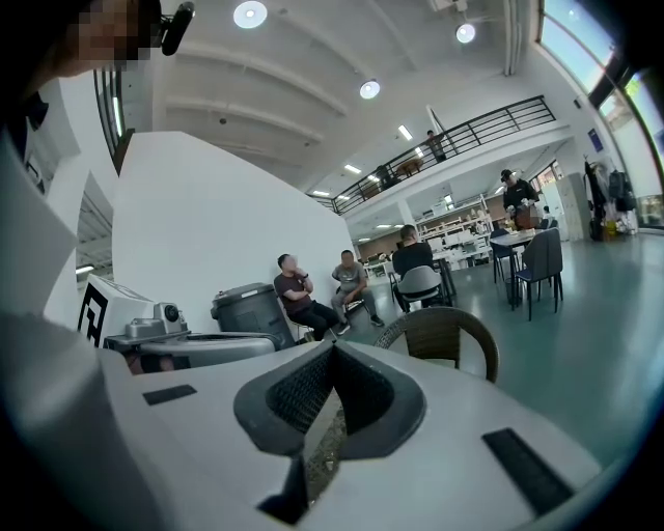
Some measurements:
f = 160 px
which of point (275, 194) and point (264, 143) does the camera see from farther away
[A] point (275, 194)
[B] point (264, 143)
B

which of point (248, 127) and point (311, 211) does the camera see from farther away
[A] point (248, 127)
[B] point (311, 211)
A

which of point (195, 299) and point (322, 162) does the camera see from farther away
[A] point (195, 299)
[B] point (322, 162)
B

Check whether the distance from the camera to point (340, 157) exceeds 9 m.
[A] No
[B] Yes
A

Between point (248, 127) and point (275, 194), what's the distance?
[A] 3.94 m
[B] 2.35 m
A

